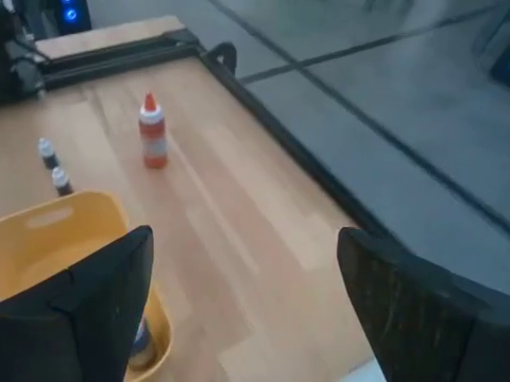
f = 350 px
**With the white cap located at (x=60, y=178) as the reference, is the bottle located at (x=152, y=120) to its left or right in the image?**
Right.

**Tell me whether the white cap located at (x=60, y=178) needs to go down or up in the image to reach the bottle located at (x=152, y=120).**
Up.

